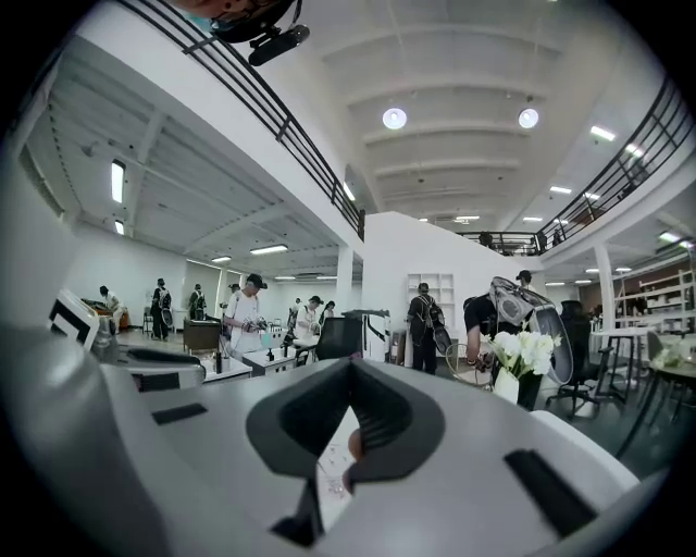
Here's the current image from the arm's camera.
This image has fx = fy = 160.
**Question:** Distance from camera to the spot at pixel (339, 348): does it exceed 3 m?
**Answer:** nope

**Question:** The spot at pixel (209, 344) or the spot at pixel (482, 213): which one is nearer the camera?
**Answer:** the spot at pixel (209, 344)

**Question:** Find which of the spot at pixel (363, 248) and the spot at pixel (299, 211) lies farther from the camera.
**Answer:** the spot at pixel (363, 248)

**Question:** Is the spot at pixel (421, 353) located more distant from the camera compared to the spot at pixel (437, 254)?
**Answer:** nope

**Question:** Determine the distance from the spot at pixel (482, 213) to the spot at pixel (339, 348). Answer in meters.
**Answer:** 9.76 m

